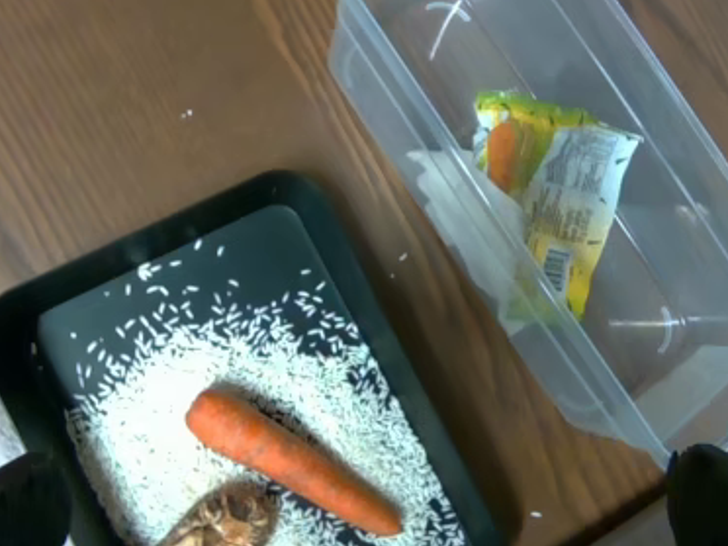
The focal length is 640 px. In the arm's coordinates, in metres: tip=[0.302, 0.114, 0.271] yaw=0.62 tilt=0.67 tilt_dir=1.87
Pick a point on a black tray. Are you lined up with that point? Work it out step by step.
Black tray: at (38, 384)
Going straight down, the gripper lands at: (247, 396)
Gap right in the image ≈ -0.110 m
Gap up in the image ≈ 0.006 m
Image right, in the arm's axes = (cos(yaw), sin(yaw)) = (cos(0.62), sin(0.62)) = (0.814, 0.581)
Image up, in the arm's axes = (-sin(yaw), cos(yaw)) = (-0.581, 0.814)
Move = gap right · image right + gap up · image up = -0.110 · (0.814, 0.581) + 0.006 · (-0.581, 0.814) = (-0.093, -0.059) m
New position = tip + move = (0.302, 0.114) + (-0.093, -0.059) = (0.209, 0.055) m
Length of the move = √((-0.093)² + (-0.059)²) = 0.110 m
Lined up (within 0.02 m)? 0.110 ≥ 0.02, so no
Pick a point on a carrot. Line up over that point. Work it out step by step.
Carrot: at (229, 423)
Going straight down, the gripper lands at: (247, 396)
Gap right in the image ≈ -0.010 m
Gap up in the image ≈ -0.012 m
Image right, in the arm's axes = (cos(yaw), sin(yaw)) = (cos(0.62), sin(0.62)) = (0.814, 0.581)
Image up, in the arm's axes = (-sin(yaw), cos(yaw)) = (-0.581, 0.814)
Move = gap right · image right + gap up · image up = -0.010 · (0.814, 0.581) + (-0.012) · (-0.581, 0.814) = (-0.001, -0.016) m
New position = tip + move = (0.302, 0.114) + (-0.001, -0.016) = (0.301, 0.098) m
Length of the move = √((-0.001)² + (-0.016)²) = 0.016 m
Lined up to begin with (within 0.02 m)? 0.016 < 0.02, so yes
